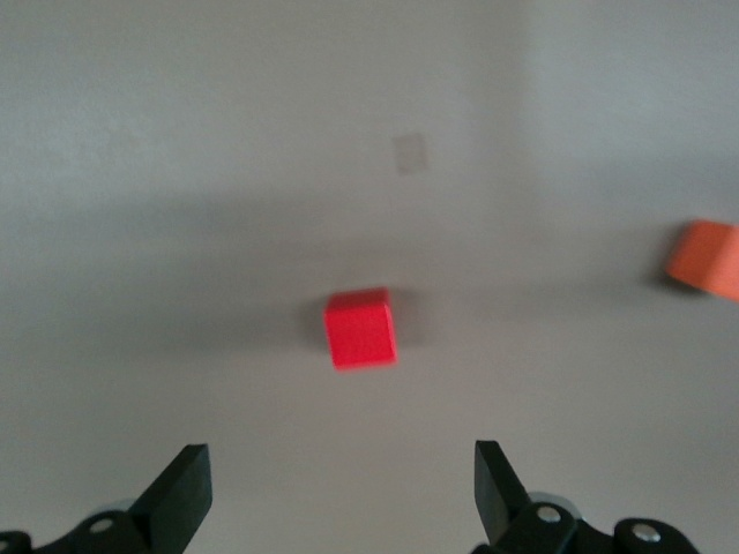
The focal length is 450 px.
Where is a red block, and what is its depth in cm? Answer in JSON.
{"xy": [359, 329], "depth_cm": 33.0}
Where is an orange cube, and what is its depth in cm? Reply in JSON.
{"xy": [706, 257], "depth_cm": 33.5}
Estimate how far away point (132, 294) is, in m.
0.376
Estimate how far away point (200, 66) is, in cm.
32.9
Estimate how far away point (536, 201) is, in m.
0.353
